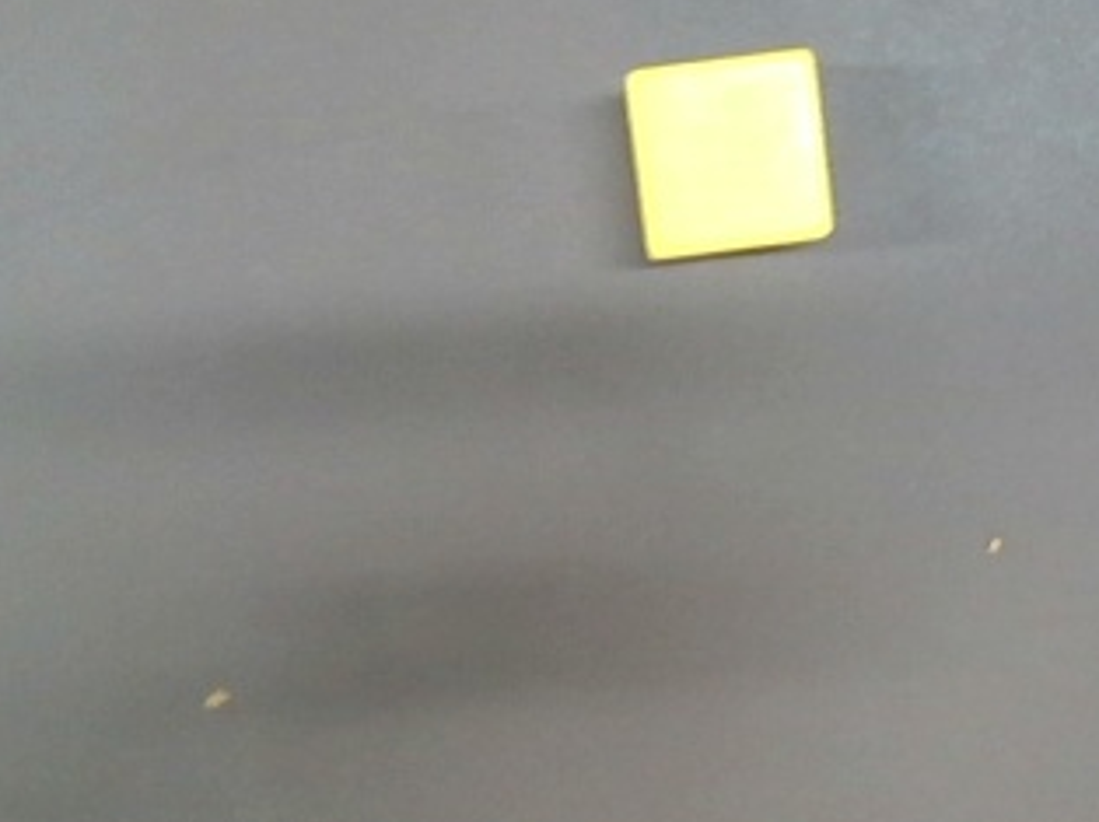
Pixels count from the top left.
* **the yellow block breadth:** 54 millimetres
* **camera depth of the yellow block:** 352 millimetres
